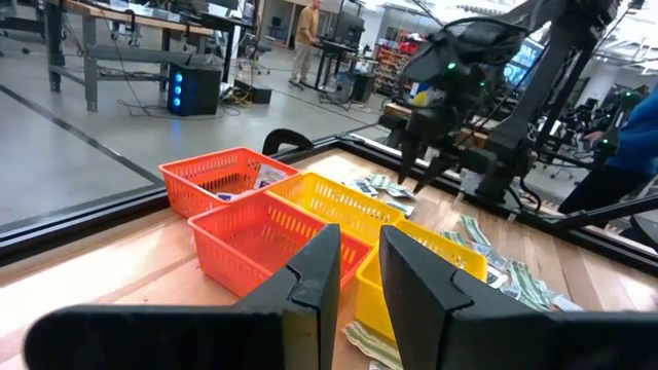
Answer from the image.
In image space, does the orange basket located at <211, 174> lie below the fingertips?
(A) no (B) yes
A
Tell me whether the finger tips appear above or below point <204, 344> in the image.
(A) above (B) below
A
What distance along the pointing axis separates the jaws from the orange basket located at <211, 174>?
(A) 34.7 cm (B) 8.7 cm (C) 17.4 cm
A
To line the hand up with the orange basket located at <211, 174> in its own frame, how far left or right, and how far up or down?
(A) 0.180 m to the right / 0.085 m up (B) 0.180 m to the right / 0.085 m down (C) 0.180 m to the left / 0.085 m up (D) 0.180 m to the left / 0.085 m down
D
